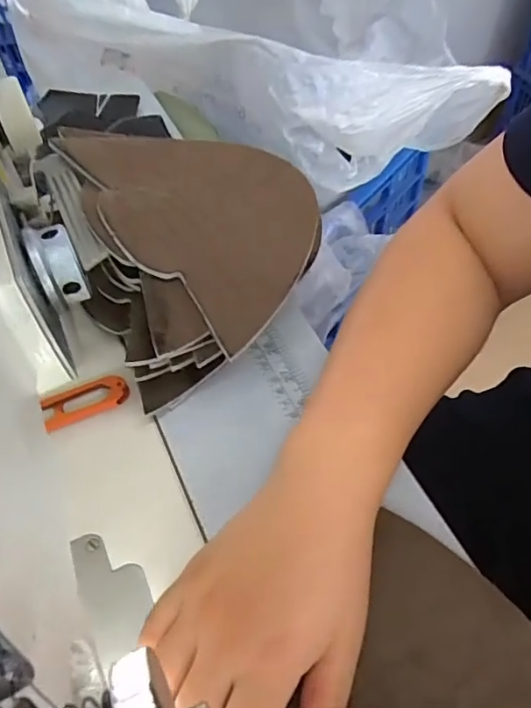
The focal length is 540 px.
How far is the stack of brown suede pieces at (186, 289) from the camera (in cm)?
38.2
